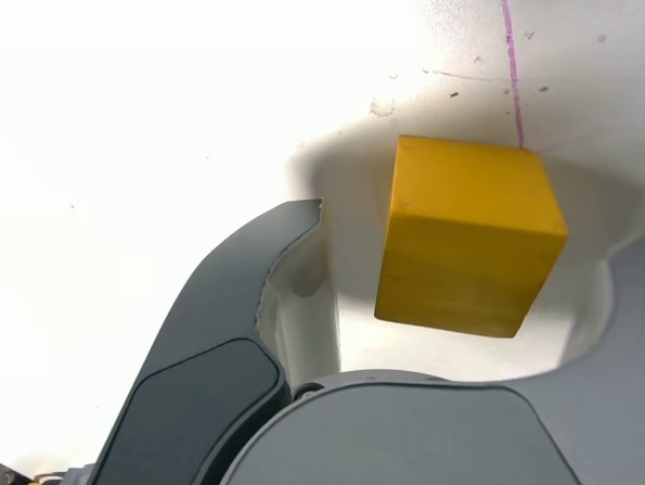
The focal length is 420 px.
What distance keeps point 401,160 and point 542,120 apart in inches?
1.64

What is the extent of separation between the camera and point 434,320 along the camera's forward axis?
113 mm

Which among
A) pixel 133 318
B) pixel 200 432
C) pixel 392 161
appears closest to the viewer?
pixel 200 432

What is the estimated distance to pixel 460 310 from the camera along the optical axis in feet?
0.357

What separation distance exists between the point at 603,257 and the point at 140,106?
0.163m

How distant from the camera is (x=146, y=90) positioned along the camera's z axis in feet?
0.437

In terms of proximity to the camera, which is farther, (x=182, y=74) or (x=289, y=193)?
(x=289, y=193)

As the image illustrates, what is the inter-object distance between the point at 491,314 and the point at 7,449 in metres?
0.532

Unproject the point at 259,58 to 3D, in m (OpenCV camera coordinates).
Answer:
(-0.018, -0.052, 0.120)

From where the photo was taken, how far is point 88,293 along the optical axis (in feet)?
0.711

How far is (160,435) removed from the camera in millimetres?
63

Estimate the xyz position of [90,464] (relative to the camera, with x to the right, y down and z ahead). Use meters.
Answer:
(-0.230, 0.220, 0.417)

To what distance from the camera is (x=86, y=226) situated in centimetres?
18.2

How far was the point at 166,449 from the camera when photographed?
0.199 ft

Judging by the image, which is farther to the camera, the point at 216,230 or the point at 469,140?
the point at 216,230

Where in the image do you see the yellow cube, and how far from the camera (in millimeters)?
(469, 233), 94 millimeters

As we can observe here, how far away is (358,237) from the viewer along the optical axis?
157 mm

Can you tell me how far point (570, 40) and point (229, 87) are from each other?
0.092 metres
